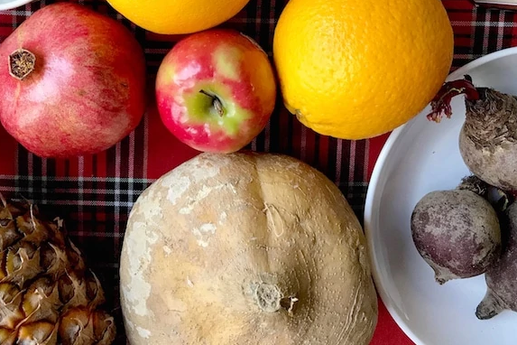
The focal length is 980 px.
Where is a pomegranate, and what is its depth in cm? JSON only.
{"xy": [69, 82], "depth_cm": 52.3}
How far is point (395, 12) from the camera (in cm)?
49.6
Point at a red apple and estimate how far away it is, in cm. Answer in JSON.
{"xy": [216, 90], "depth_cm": 51.0}
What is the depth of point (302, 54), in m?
0.506
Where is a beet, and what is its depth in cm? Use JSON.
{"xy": [503, 136], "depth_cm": 54.5}
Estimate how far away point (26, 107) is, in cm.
53.1
